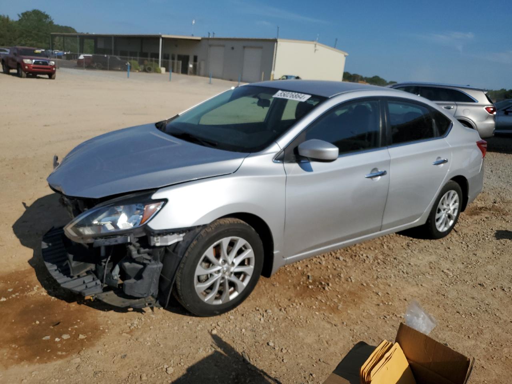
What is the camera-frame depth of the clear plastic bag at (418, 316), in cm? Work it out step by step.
Opposite edges: (406, 310), (434, 328)
Actual size parallel to the image plane ≈ 16.3 cm
Size in the image = √((434 − 406)² + (328 − 310)²) = 33 px
Focal length ≈ 460 px
Depth = focal length × actual size / size in the image = 460 × 16.3 / 33 = 227.2 cm
